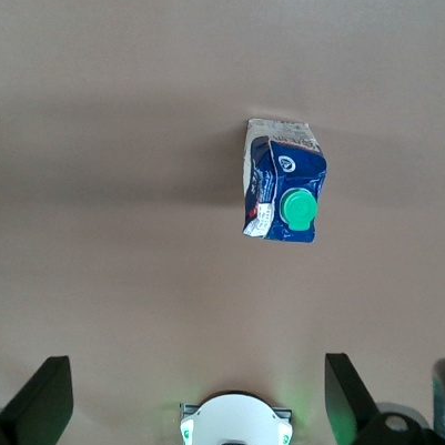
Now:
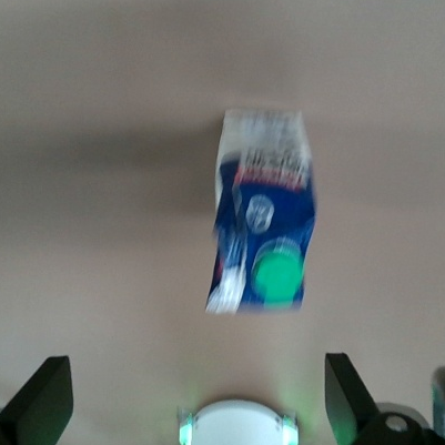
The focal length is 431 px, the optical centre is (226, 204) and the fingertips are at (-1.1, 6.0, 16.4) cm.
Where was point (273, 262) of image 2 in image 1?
[295, 199]
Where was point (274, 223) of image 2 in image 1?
[297, 170]
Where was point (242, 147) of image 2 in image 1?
[267, 134]
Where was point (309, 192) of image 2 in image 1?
[321, 155]
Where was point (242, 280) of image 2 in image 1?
[272, 212]
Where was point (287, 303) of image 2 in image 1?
[303, 236]
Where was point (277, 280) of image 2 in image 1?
[298, 213]
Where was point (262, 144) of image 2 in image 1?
[282, 134]
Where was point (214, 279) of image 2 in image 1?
[249, 216]
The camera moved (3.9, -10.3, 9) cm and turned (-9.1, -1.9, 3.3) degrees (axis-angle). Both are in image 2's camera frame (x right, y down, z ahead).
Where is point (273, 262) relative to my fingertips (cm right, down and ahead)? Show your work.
In image 1: (295, 199)
Lens distortion: small
Without the rotation = (295, 199) rotated by (9.1, 1.9, -3.3) degrees = (309, 125)
Disparity in y = 125 − 262 = -137 px
Pixels from centre = 125 − 204 = -79 px
Depth = (focal length × move down − pixels from centre × move ahead) / disparity = (431 × (-10.3) − (-79) × 9) / (-137) = (-4439.3 − (-711)) / (-137) = -3728.3 / (-137) = 27.2 cm
Right of the camera = (x − centre x) × depth / focal length = (273 − 226) × 27.2 / 431 = 3.0 cm
Down from the camera = (y − centre y) × depth / focal length = (262 − 204) × 27.2 / 431 = 3.7 cm
From the fingertips = (right, down, depth) − fingertips = (3.0, 3.7, 27.2) − (-1.1, 6.0, 16.4) = (4.1, -2.3, 10.8) cm
Between the fingers? no
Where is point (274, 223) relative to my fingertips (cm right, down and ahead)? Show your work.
In image 1: (297, 170)
Lens distortion: small
Without the rotation = (297, 170) rotated by (9.1, 1.9, -3.3) degrees = (310, 95)
Disparity in y = 95 − 223 = -128 px
Pixels from centre = 95 − 204 = -109 px
Depth = (focal length × move down − pixels from centre × move ahead) / disparity = (431 × (-10.3) − (-109) × 9) / (-128) = (-4439.3 − (-981)) / (-128) = -3458.3 / (-128) = 27.0 cm
Right of the camera = (x − centre x) × depth / focal length = (274 − 226) × 27.0 / 431 = 3.0 cm
Down from the camera = (y − centre y) × depth / focal length = (223 − 204) × 27.0 / 431 = 1.2 cm
From the fingertips = (right, down, depth) − fingertips = (3.0, 1.2, 27.0) − (-1.1, 6.0, 16.4) = (4.1, -4.8, 10.6) cm
Between the fingers? no
